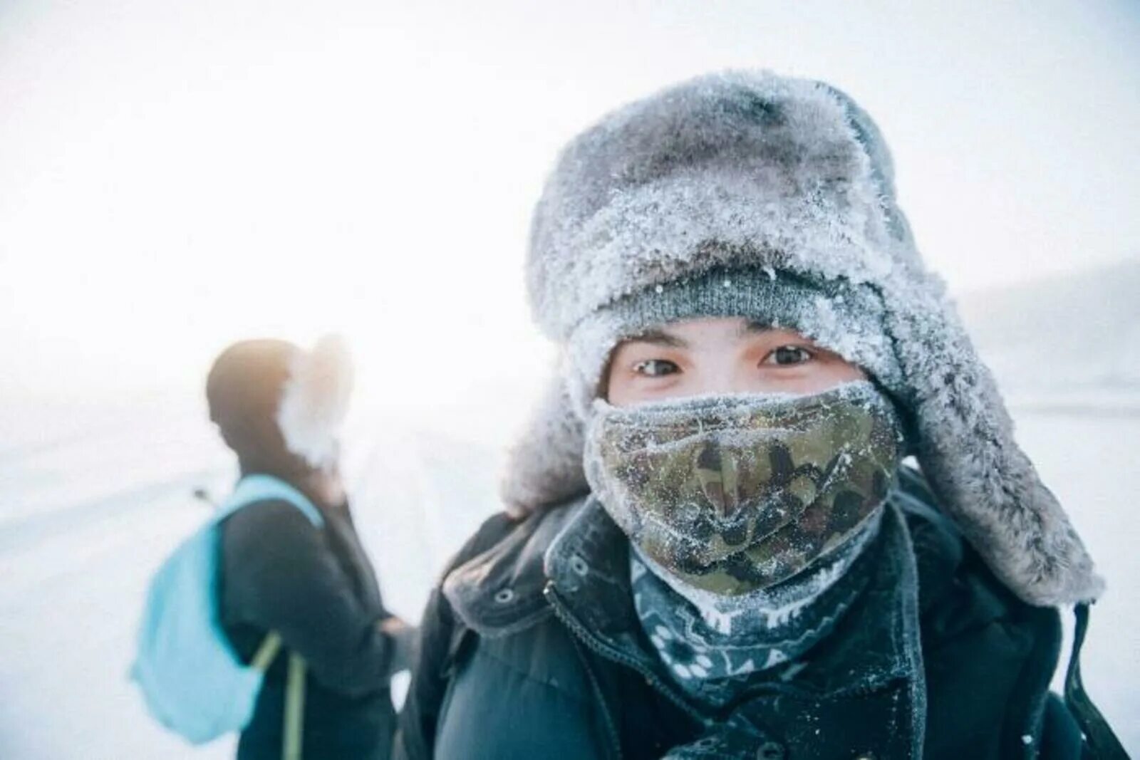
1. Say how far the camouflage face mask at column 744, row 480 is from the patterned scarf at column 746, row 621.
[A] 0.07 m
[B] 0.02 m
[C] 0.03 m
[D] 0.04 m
A
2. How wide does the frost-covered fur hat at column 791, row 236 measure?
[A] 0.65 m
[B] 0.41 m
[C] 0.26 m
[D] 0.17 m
C
